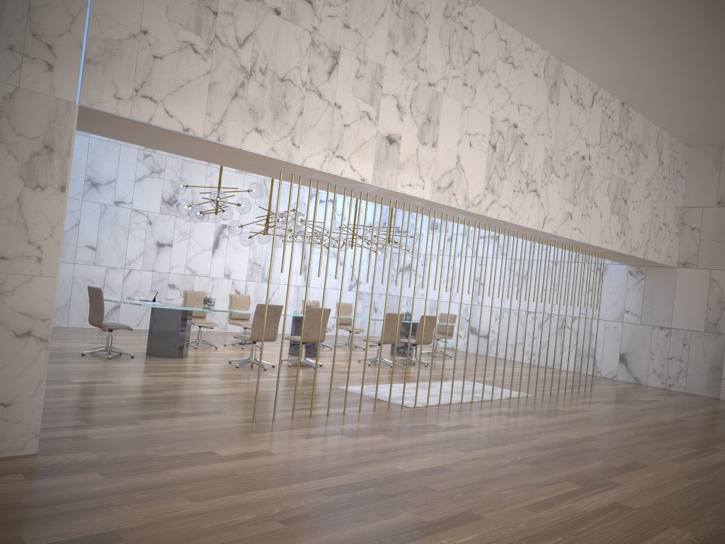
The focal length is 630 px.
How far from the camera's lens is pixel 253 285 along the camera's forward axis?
1522 cm

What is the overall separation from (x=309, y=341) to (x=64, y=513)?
22.4 feet

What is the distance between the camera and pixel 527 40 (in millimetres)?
8505

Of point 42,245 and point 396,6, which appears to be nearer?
point 42,245

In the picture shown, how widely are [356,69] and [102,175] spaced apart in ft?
26.4

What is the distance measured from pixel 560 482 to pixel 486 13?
221 inches

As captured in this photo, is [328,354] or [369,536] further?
[328,354]

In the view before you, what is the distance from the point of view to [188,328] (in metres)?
10.00

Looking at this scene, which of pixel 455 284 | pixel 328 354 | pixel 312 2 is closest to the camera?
pixel 312 2

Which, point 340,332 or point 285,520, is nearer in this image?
point 285,520

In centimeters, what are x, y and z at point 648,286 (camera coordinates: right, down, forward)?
(605, 31, 1326)

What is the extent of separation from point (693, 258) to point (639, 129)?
323 centimetres

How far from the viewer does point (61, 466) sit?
166 inches

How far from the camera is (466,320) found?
16494 millimetres

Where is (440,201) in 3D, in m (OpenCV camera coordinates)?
(0.91, -0.83, 7.40)

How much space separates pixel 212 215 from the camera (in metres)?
14.3

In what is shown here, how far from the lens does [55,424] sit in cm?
524

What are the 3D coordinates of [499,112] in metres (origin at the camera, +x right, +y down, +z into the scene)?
(1.78, -2.07, 8.14)

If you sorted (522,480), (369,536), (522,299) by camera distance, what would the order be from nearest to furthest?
(369,536) < (522,480) < (522,299)

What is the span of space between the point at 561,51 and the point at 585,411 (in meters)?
5.08

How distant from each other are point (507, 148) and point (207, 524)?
6.34 meters

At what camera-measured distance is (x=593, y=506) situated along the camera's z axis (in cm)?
460

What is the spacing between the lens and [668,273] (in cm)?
1300
